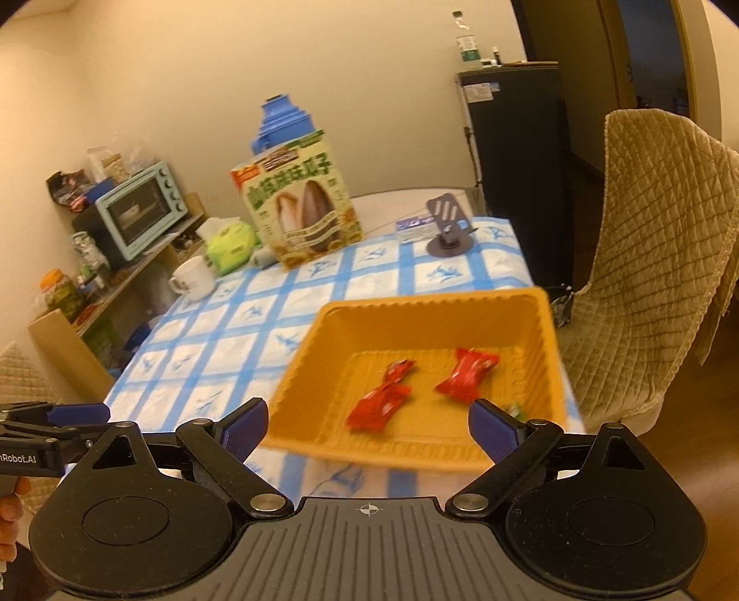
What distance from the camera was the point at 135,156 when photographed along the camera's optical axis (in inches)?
45.23

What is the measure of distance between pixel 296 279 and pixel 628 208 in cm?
75.3

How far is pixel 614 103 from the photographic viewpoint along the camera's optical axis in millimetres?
1634

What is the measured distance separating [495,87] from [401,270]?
2.085 ft

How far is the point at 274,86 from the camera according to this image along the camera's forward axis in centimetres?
106.7

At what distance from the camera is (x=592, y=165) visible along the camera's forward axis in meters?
2.322

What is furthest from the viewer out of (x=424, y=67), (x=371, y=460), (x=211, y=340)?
(x=424, y=67)

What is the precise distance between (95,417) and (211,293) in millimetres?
601

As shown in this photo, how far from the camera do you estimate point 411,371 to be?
0.403 meters

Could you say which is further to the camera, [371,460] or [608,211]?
[608,211]

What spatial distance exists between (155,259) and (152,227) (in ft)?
0.473

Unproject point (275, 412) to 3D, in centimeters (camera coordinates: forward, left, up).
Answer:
(32.5, 9.3, -9.2)

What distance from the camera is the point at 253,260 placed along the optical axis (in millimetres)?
783

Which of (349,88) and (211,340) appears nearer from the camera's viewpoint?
(211,340)

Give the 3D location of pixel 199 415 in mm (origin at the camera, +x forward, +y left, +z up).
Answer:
(446, 247, -139)

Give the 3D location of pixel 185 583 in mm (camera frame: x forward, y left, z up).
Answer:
(34, 27, -39)

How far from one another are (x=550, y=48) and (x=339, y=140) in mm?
2659

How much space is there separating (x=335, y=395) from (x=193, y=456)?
34.2cm

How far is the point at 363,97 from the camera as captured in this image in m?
1.071

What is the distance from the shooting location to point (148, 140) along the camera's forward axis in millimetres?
1210

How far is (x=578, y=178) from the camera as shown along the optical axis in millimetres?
2517

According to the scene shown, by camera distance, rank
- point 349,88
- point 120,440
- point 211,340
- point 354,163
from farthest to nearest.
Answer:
point 354,163 > point 349,88 > point 211,340 > point 120,440

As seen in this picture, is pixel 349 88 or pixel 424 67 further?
pixel 349 88
